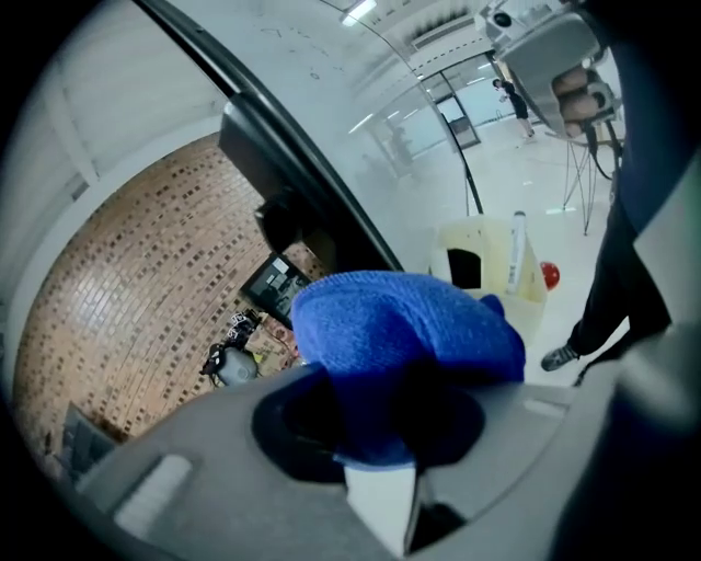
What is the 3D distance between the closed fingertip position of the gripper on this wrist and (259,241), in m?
1.570

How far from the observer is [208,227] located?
102.9cm

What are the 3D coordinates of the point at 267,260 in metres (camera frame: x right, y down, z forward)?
(-0.606, -0.132, 1.017)

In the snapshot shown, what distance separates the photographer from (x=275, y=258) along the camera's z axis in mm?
1052

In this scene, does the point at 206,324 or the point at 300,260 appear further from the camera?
the point at 300,260

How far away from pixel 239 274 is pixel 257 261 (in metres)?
0.198

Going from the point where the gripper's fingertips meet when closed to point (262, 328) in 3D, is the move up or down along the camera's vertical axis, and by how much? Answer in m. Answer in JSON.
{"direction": "down", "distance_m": 0.249}

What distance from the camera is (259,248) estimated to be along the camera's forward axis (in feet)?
4.359

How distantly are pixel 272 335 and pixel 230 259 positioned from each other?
744 mm

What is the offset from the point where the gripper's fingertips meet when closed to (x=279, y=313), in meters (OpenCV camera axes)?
(-0.530, 0.171, 0.912)

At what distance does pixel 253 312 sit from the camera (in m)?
1.079

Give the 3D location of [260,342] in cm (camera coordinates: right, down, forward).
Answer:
(-61.4, 38.8, 90.6)

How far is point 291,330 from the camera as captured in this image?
106.4cm

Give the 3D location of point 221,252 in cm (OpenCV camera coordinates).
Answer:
(-110.1, -22.2, 110.0)

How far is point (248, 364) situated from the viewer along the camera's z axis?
765 millimetres

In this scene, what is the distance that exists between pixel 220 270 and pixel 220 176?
2.821 feet

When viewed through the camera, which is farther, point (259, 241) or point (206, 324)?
point (259, 241)

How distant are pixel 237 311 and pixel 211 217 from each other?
80.6 cm

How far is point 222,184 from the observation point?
1104 mm

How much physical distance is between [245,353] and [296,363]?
35.6 cm

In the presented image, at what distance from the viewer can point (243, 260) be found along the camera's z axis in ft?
4.018

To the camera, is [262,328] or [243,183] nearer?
[262,328]

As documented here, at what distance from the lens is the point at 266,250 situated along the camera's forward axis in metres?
1.377

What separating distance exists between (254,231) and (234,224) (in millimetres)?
185
